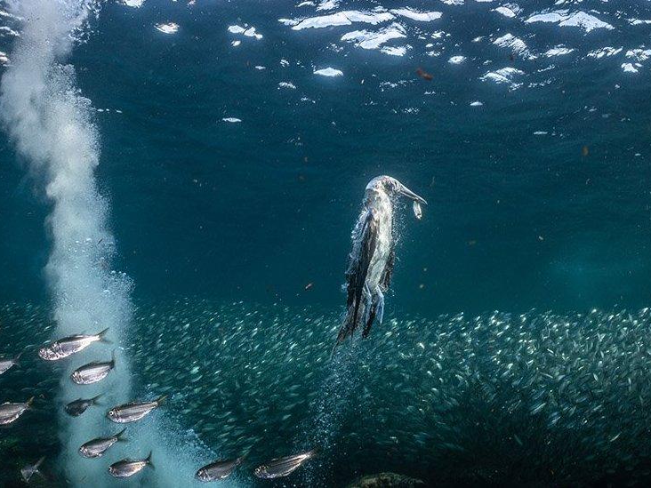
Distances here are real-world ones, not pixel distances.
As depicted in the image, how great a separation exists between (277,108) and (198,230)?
97.3ft

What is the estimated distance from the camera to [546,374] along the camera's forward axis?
334 inches

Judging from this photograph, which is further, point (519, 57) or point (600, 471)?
point (519, 57)

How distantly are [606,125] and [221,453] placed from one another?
1712cm

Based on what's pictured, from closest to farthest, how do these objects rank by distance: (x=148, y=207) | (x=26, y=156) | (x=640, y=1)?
(x=640, y=1)
(x=26, y=156)
(x=148, y=207)

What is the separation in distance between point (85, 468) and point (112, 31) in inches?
479

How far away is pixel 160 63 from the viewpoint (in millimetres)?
15739

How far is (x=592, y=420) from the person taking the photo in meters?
7.52

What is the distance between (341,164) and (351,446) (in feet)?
53.9

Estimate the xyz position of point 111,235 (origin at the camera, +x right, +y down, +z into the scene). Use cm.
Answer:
(-2253, -94, 4961)

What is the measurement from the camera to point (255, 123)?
20.0 metres

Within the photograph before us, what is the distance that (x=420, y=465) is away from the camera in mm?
8768

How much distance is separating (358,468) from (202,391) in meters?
3.83

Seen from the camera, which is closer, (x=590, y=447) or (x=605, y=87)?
(x=590, y=447)

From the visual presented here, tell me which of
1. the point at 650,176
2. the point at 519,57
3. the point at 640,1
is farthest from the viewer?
the point at 650,176

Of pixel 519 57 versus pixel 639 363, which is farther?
pixel 519 57

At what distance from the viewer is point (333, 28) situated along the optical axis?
13.1m

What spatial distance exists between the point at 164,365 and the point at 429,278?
230 feet

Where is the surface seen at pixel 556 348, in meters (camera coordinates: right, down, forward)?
(4.91, 2.23, 9.93)

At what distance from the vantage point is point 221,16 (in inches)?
511

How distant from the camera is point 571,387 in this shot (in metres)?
8.15

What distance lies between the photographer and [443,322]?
13490 millimetres

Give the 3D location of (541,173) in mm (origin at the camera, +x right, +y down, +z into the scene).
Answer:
(10542, -3433, 22840)
